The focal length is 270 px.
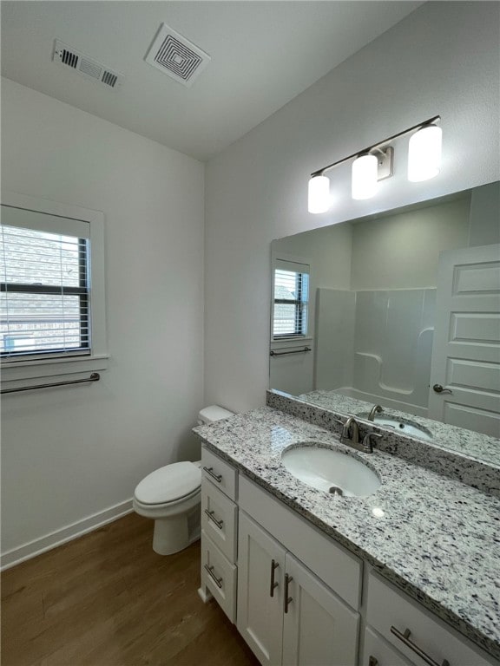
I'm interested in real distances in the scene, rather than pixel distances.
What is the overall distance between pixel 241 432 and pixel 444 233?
1.19m

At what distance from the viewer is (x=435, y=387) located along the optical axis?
3.54 ft

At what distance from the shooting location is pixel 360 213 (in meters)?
1.26

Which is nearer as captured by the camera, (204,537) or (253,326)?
(204,537)

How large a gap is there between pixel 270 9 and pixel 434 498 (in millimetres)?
1870

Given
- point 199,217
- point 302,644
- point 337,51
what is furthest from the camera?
point 199,217

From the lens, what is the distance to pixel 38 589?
145 cm

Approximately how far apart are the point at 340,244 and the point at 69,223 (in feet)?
5.12

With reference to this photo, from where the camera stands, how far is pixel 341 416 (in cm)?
131

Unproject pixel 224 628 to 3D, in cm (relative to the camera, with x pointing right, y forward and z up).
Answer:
(-12, 129, -139)

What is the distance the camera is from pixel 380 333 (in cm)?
124

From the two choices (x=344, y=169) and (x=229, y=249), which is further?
(x=229, y=249)

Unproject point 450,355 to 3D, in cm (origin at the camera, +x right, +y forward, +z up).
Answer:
(76, 104, -8)

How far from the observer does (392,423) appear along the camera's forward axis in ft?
3.90

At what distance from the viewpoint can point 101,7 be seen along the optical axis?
1075 mm

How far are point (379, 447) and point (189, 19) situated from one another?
1.93 metres

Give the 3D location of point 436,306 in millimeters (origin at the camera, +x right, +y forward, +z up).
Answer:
(721, 1061, 102)

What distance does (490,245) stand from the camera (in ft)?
3.05

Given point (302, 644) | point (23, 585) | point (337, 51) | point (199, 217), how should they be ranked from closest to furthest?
1. point (302, 644)
2. point (337, 51)
3. point (23, 585)
4. point (199, 217)

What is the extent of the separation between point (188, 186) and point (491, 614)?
2.51 m

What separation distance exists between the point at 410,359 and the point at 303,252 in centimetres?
77

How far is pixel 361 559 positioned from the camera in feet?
2.33

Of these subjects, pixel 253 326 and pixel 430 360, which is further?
pixel 253 326
